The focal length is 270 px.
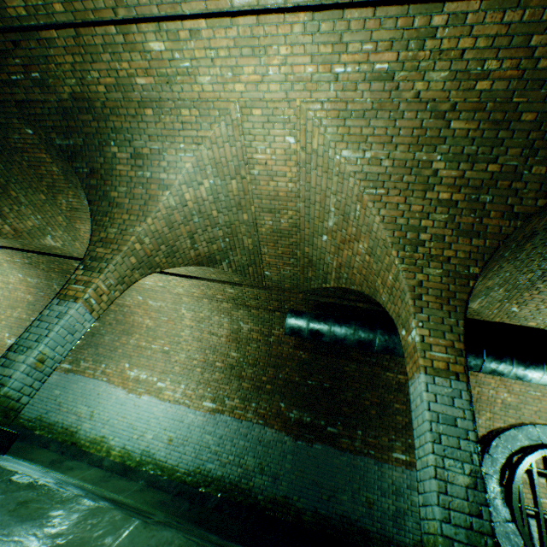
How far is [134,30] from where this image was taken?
3.40 m

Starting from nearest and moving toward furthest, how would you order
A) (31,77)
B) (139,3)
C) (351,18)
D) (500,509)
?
1. (351,18)
2. (139,3)
3. (31,77)
4. (500,509)

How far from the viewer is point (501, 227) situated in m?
3.47

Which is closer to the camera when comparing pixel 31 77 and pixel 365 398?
pixel 31 77

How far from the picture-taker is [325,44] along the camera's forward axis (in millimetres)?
3035

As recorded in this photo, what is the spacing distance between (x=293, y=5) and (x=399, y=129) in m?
1.83

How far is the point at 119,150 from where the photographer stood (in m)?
4.62

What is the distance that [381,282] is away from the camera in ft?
13.8

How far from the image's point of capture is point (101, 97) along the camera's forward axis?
4.16 m

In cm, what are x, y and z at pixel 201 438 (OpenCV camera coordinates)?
(-189, 430, 714)

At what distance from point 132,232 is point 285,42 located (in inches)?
137

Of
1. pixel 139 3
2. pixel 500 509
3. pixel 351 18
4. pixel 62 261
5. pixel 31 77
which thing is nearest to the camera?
pixel 351 18

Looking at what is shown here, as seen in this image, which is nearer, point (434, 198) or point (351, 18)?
point (351, 18)

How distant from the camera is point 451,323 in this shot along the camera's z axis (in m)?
3.24

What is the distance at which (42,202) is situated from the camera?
256 inches

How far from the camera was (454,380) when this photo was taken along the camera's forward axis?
2.86 m

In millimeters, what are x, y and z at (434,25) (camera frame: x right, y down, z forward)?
(1602, -2468, 2719)

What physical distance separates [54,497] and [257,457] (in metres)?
5.47

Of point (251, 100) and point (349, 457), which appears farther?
point (349, 457)

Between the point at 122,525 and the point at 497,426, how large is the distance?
26.8 ft

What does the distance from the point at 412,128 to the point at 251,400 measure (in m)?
7.19

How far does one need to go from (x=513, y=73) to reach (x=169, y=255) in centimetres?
536

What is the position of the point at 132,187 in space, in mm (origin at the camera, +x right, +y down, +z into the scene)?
(-2406, -1470, 4680)
